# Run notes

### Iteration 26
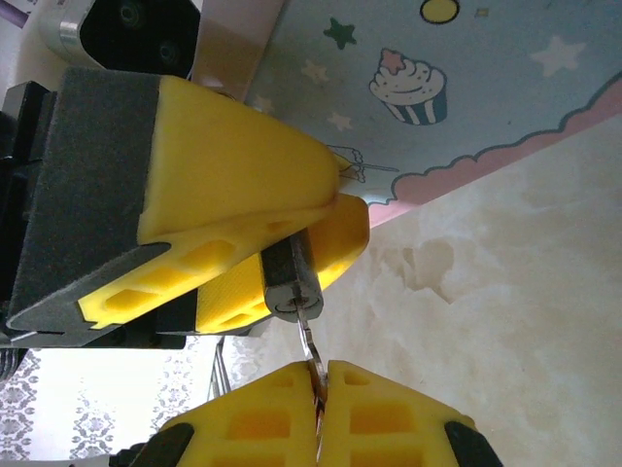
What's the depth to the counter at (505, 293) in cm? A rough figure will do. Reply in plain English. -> 14 cm, roughly.

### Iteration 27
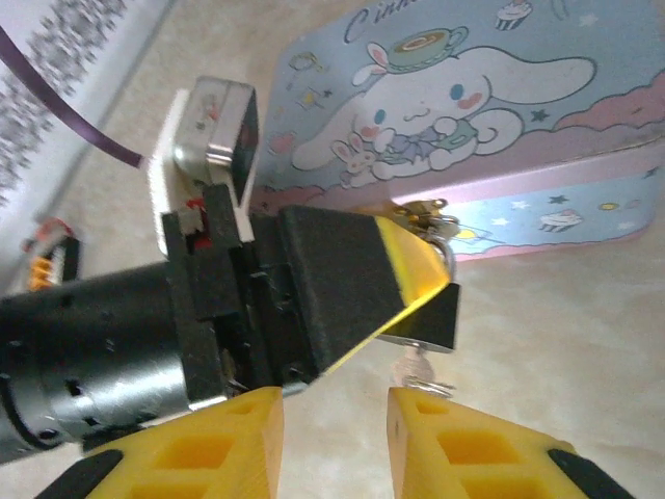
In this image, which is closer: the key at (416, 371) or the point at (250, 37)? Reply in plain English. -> The key at (416, 371) is closer.
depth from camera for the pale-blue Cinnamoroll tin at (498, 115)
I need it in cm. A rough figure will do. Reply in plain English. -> Close to 15 cm.
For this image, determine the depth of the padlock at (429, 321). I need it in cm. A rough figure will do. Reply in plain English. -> It's roughly 16 cm from the lens.

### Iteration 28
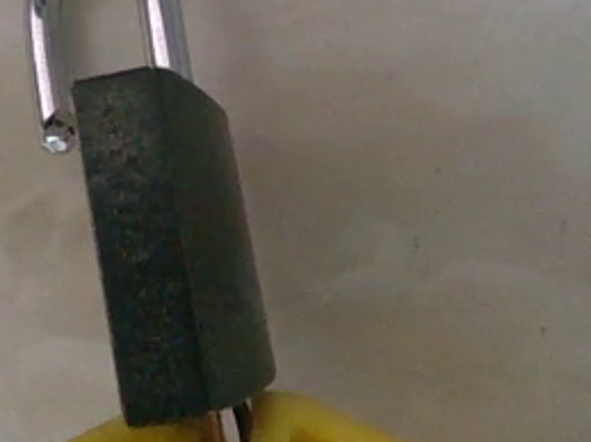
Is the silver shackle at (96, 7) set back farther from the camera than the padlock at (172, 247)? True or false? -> True.
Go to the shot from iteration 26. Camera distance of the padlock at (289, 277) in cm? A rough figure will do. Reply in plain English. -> Around 9 cm.
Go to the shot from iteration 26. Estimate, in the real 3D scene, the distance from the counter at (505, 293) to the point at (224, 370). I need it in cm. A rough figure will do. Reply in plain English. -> roughly 59 cm
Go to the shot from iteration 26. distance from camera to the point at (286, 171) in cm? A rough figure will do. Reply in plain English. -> The depth is 8 cm.
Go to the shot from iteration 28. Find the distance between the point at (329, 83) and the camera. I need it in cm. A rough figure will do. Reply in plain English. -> Estimated at 11 cm.
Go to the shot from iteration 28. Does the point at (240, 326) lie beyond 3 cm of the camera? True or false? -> True.
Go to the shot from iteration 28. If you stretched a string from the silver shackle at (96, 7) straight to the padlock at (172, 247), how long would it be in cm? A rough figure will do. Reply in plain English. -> It comes to 5 cm.
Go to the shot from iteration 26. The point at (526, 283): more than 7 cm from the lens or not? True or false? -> True.
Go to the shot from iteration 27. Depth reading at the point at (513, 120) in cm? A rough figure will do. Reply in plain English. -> The camera is 15 cm from the point at (513, 120).
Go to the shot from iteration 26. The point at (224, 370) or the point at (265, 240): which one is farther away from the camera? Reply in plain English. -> The point at (224, 370).
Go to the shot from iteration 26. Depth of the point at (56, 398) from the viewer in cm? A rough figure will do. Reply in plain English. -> Close to 67 cm.
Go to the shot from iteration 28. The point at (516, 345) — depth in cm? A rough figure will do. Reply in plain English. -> Estimated at 10 cm.
